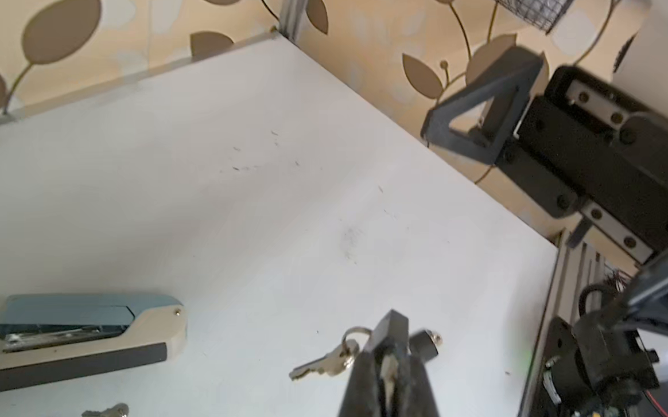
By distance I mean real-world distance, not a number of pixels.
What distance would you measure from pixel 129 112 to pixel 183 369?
1.179 feet

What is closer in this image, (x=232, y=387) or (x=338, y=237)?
(x=232, y=387)

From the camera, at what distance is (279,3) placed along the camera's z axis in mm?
817

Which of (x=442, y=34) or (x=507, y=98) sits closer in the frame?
(x=507, y=98)

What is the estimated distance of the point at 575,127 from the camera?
18.5 cm

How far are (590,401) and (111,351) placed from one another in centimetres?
51.0

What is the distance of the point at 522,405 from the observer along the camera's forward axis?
19.14 inches

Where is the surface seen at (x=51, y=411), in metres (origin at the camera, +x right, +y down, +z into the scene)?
(-0.233, 0.156, 0.385)

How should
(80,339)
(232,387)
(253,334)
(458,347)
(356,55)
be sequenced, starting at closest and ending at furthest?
(80,339) < (232,387) < (253,334) < (458,347) < (356,55)

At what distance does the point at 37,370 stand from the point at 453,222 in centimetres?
52.8

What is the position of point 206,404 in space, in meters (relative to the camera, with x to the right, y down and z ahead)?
(-0.116, 0.171, 0.413)

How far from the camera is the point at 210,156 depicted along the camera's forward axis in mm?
588

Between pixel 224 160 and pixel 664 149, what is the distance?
0.536 m

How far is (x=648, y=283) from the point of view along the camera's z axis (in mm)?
111

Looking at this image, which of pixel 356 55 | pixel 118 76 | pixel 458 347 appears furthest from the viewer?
pixel 356 55

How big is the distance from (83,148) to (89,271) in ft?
0.558

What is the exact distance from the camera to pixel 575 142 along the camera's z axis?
187 mm

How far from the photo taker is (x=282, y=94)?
71.4 centimetres

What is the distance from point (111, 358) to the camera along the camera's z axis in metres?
0.391

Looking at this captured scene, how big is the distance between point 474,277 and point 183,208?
0.423 m

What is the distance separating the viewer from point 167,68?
2.261 ft

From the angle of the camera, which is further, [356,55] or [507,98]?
[356,55]

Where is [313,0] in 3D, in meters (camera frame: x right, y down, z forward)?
(-0.043, -0.432, 0.821)
